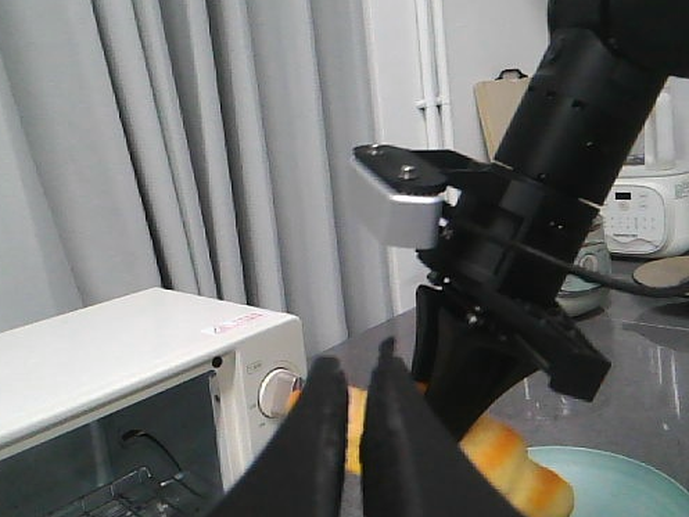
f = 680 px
Input: how far away is the spot at pixel (646, 149) from the camera in this shot
Answer in a sentence.
Output: The spot at pixel (646, 149) sits about 132.9 centimeters away.
Input: How far from the camera would you say the spot at pixel (531, 392) is? Tell me briefly.
Output: 80.8 centimeters, roughly.
Input: Measure how far the spot at pixel (38, 426) and the spot at pixel (92, 92) are from each other. Tell me briefly.
Output: Roughly 48.8 centimeters in a straight line.
Input: depth of the spot at pixel (302, 356)
Answer in a sentence.
Output: It's 52.4 centimeters away.
Input: How much distance separates the camera from the spot at pixel (589, 189)? Tell me briefly.
Output: About 29.6 centimeters from the camera.
Input: Does the spot at pixel (92, 92) lie beyond 45 centimeters of the camera?
Output: yes
